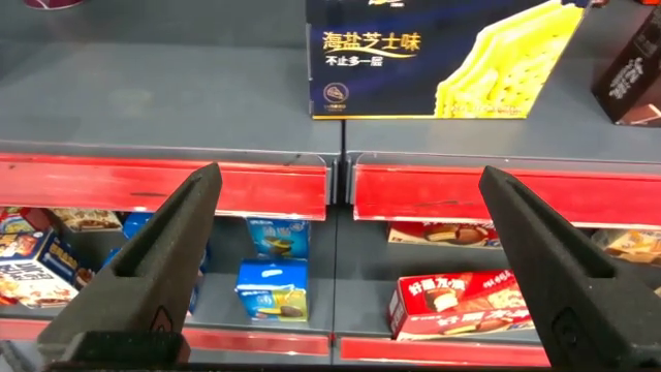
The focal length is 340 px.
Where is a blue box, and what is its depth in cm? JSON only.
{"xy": [272, 283], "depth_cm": 48.7}
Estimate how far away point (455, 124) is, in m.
0.254
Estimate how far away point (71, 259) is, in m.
0.560
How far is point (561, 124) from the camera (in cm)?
25.3
